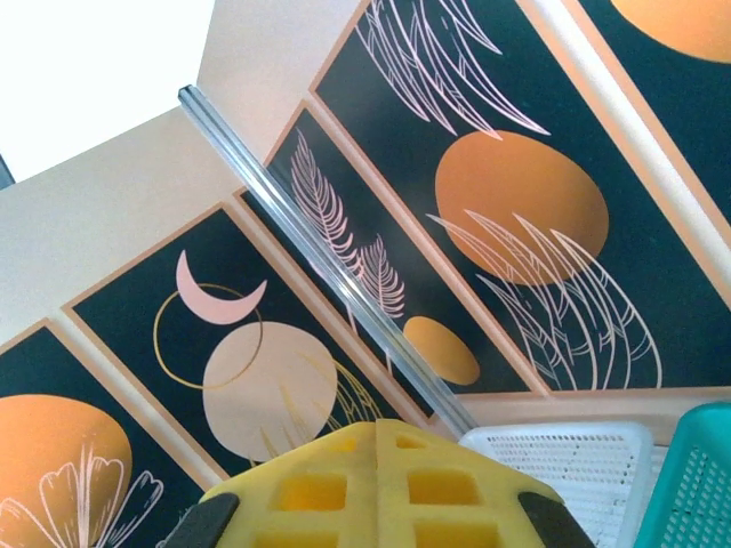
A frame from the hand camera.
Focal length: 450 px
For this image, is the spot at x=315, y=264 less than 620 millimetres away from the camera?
no
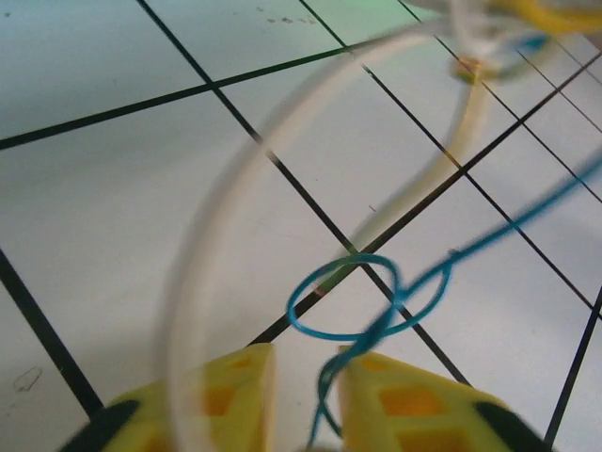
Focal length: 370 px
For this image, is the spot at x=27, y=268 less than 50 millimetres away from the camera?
no
